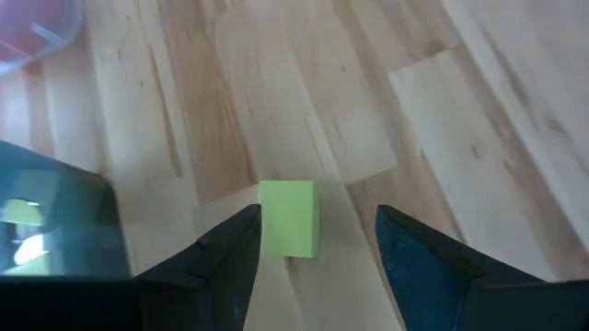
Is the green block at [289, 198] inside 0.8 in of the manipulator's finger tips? nope
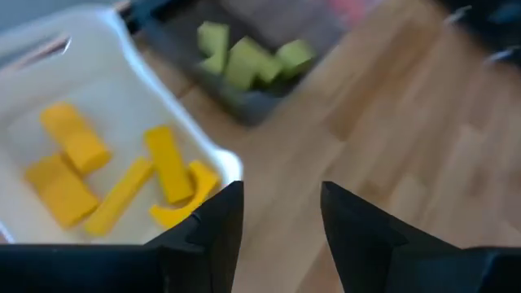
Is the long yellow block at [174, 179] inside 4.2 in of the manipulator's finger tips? nope
